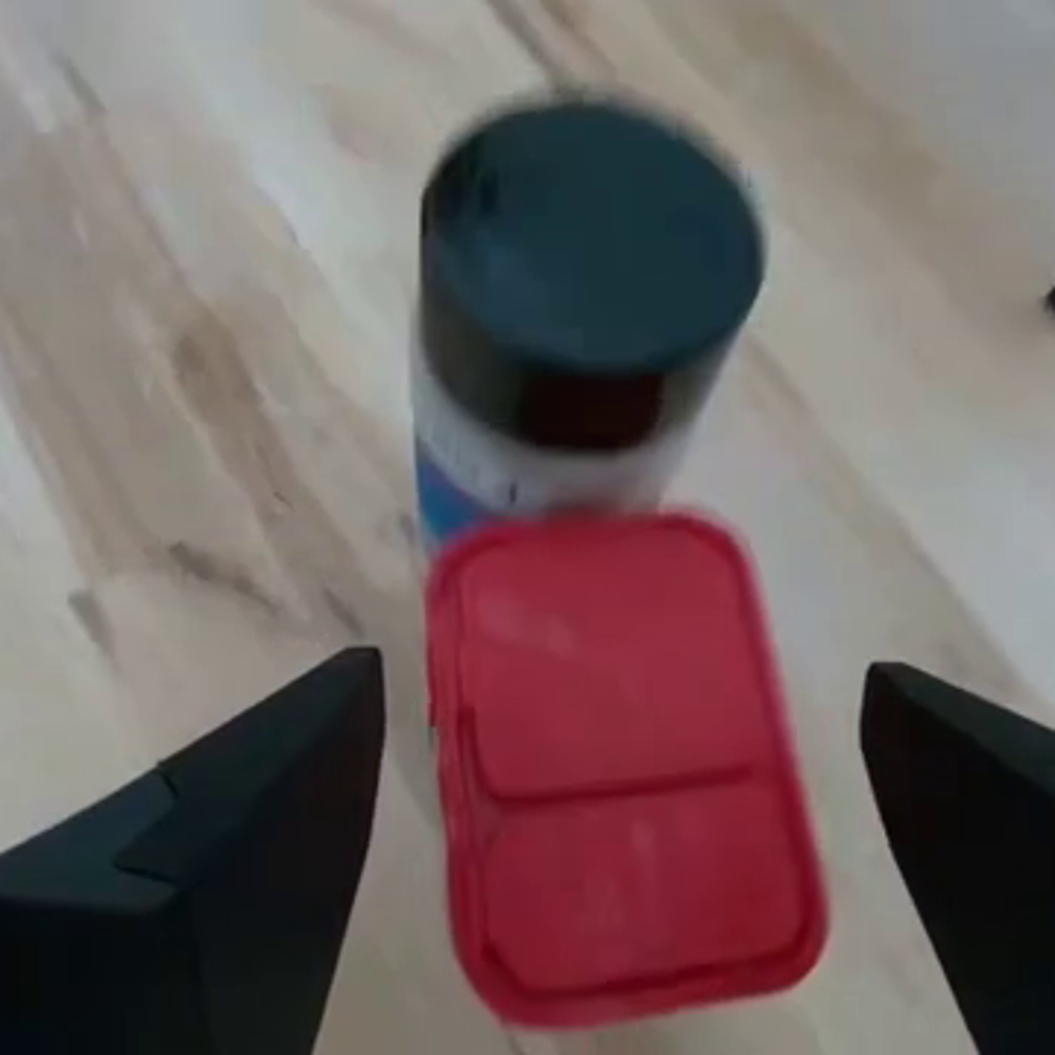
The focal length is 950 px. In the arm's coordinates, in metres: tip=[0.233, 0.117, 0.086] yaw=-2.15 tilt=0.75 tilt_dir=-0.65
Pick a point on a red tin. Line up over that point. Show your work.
Red tin: pixel (625, 745)
Spot straight below the gripper: (620, 710)
Offset right in the picture ≈ 0.001 m
Offset up in the picture ≈ -0.004 m
Picture right, in the arm's axes = (cos(yaw), sin(yaw)) = (cos(-2.15), sin(-2.15)) = (-0.547, -0.837)
Picture up, in the arm's axes = (-sin(yaw), cos(yaw)) = (0.837, -0.547)
Move = offset right × picture right + offset up × picture up = 0.001 × (-0.547, -0.837) + (-0.004) × (0.837, -0.547) = (-0.004, 0.001) m
Target = tip + move = (0.233, 0.117) + (-0.004, 0.001) = (0.229, 0.118) m
Length of the move = √((-0.004)² + 0.001²) = 0.004 m
Lined up before moving (within 0.02 m)? 0.004 < 0.02, so yes
